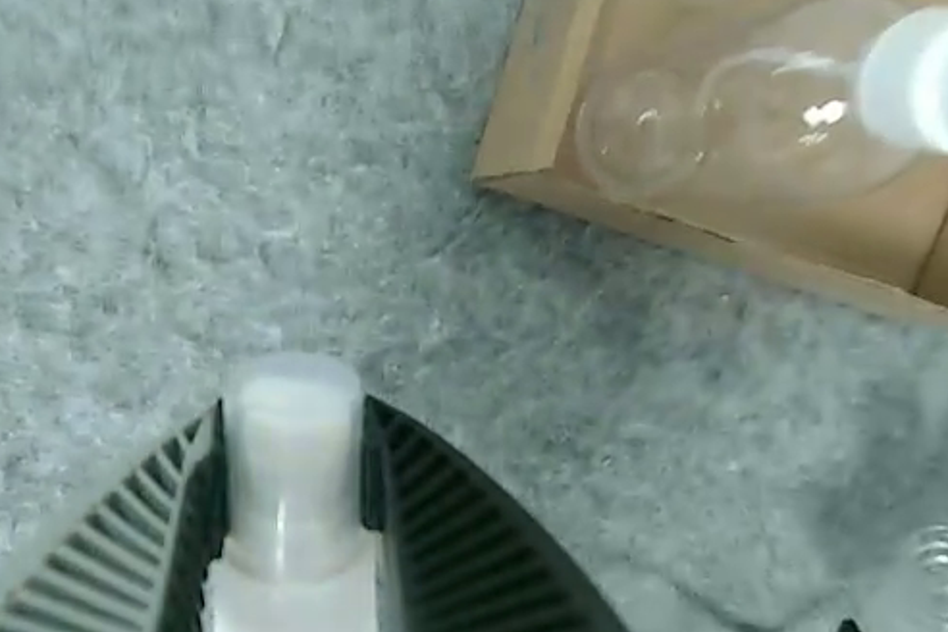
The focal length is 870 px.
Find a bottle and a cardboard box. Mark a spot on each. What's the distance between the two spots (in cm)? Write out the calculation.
Bottle: pixel (808, 106), depth ≈ 24.3 cm
Cardboard box: pixel (881, 251), depth ≈ 25.0 cm
Gap across the image ≈ 4.7 cm
Depth gap = 25.0 - 24.3 = 0.7 cm
Total distance = √(gap across the image² + depth gap²) = √(4.7² + 0.7²) = 4.8 cm
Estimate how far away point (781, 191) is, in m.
0.246
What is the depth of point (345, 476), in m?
0.125
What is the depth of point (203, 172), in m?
0.242
